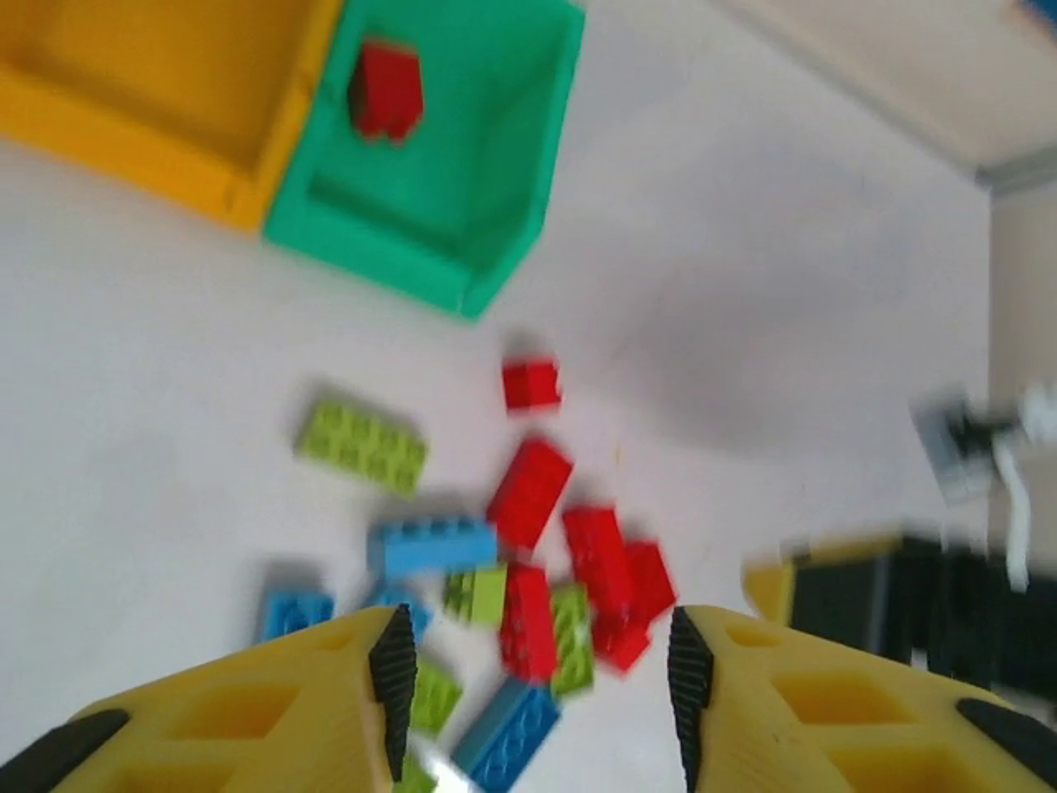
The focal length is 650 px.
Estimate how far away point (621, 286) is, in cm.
45.9
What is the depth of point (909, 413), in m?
0.632
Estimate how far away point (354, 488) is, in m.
0.352
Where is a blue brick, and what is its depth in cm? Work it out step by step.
Location: (492, 752)
Endpoints: (480, 715), (534, 753)
Apparent size = √((534 − 480)² + (753 − 715)²) = 66 px
True size ≈ 3.8 cm
Depth = focal length × true size ÷ apparent size = 650 × 3.8 ÷ 66 = 37.4 cm
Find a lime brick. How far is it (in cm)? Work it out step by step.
Location: (369, 446)
Endpoints: (308, 423), (421, 468)
Apparent size = √((421 − 308)² + (468 − 423)²) = 122 px
True size ≈ 6.4 cm
Depth = focal length × true size ÷ apparent size = 650 × 6.4 ÷ 122 = 34.1 cm
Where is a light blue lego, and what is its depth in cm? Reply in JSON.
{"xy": [291, 610], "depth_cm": 31.1}
